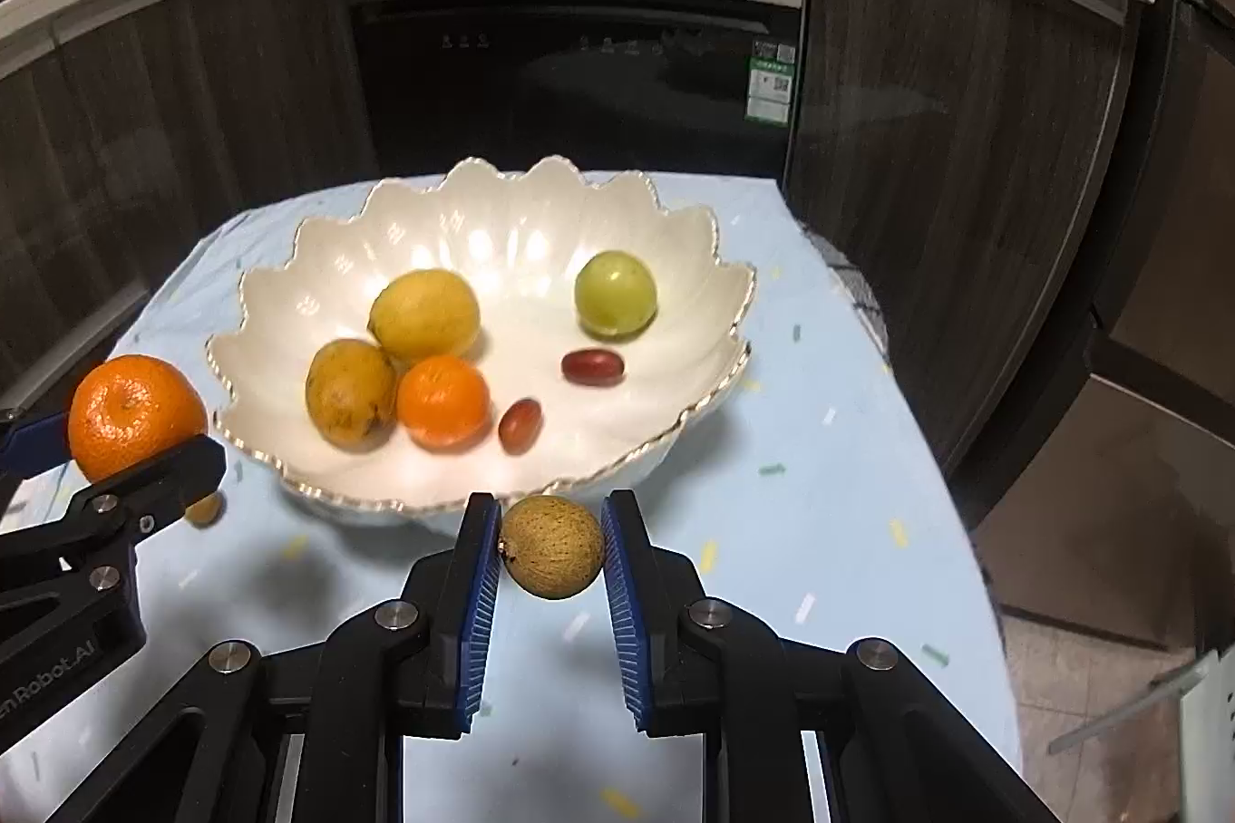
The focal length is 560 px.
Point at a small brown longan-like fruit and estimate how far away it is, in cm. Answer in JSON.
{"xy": [553, 545], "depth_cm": 10.9}
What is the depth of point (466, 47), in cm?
59.6
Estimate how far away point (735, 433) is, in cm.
27.2
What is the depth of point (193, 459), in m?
0.133
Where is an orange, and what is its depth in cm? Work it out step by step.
Pixel: (442, 397)
Endpoints: (415, 364), (470, 438)
Apparent size = sqrt((470 - 415)^2 + (438 - 364)^2) = 92 px
Physical size ≈ 4.4 cm
Distance = focal length * physical size / apparent size = 560 * 4.4 / 92 = 26.8 cm
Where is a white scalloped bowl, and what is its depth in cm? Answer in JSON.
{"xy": [519, 237], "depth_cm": 37.7}
